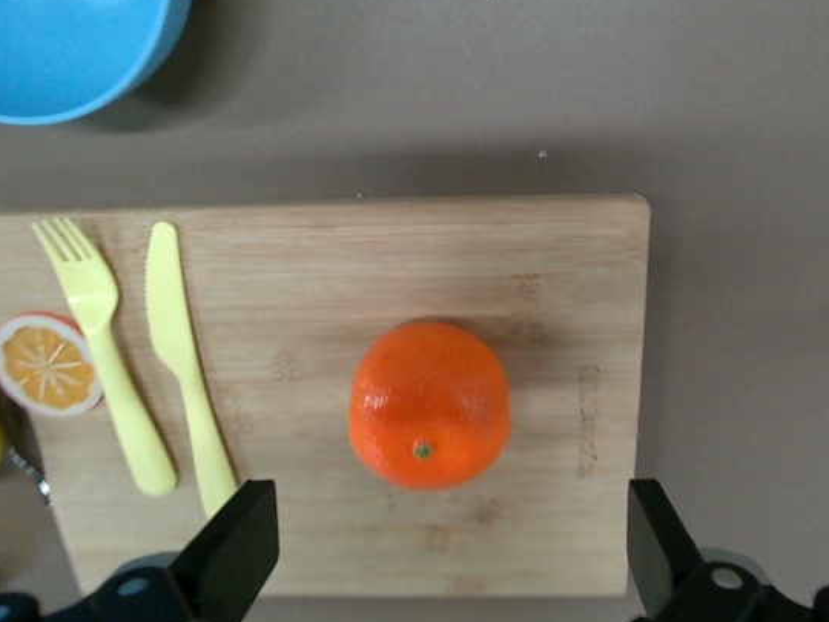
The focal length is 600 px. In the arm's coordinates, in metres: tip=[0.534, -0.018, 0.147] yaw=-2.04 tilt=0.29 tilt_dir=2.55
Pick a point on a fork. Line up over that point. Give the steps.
Fork: pixel (85, 277)
Going straight down, the gripper lands at: (479, 295)
Gap right in the image ~ -0.191 m
Gap up in the image ~ 0.013 m
Image right, in the arm's axes = (cos(yaw), sin(yaw)) = (cos(-2.04), sin(-2.04)) = (-0.452, -0.892)
Image up, in the arm's axes = (-sin(yaw), cos(yaw)) = (0.892, -0.452)
Move = gap right * image right + gap up * image up = -0.191 * (-0.452, -0.892) + 0.013 * (0.892, -0.452) = (0.098, 0.164) m
New position = tip + move = (0.534, -0.018) + (0.098, 0.164) = (0.632, 0.146) m
Distance to move = sqrt(0.098**2 + 0.164**2) = 0.191 m
Already lined up (within 0.02 m)? 0.191 >= 0.02, so no
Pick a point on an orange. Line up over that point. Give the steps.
Orange: pixel (430, 395)
Going straight down, the gripper lands at: (479, 295)
Gap right in the image ~ -0.018 m
Gap up in the image ~ -0.022 m
Image right, in the arm's axes = (cos(yaw), sin(yaw)) = (cos(-2.04), sin(-2.04)) = (-0.452, -0.892)
Image up, in the arm's axes = (-sin(yaw), cos(yaw)) = (0.892, -0.452)
Move = gap right * image right + gap up * image up = -0.018 * (-0.452, -0.892) + (-0.022) * (0.892, -0.452) = (-0.011, 0.026) m
New position = tip + move = (0.534, -0.018) + (-0.011, 0.026) = (0.523, 0.008) m
Distance to move = sqrt((-0.011)**2 + 0.026**2) = 0.028 m
Already lined up (within 0.02 m)? 0.028 >= 0.02, so no
